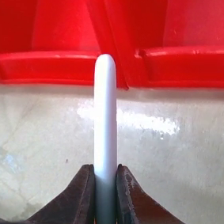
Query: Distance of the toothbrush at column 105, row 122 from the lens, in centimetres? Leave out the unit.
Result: 12.7
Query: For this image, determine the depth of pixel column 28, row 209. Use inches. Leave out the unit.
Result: 10.2
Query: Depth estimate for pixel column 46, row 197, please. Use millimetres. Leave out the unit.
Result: 253
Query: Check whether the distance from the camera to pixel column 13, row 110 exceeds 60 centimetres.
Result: No.
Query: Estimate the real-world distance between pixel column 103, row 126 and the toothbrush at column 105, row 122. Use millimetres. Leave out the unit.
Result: 2
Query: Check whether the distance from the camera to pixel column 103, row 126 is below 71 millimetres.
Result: No.
